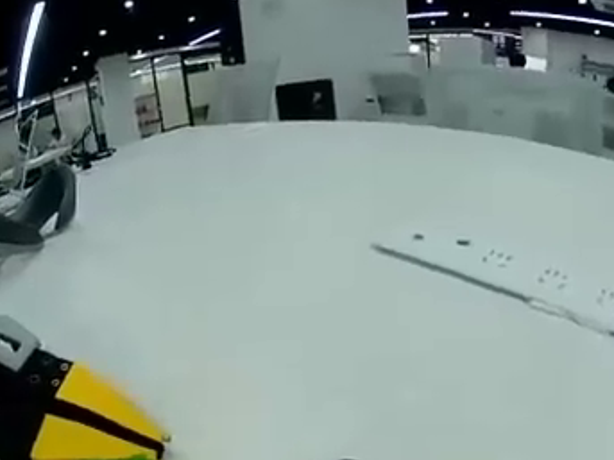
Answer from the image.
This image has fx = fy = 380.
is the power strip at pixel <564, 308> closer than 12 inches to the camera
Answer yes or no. Yes.
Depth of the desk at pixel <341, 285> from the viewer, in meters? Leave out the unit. 0.232
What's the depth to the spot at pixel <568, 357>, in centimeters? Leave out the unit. 14.7
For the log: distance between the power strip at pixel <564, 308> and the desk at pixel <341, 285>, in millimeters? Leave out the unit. 140
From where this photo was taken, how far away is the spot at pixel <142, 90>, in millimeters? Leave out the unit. 5465
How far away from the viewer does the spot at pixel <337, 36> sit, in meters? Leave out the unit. 2.486
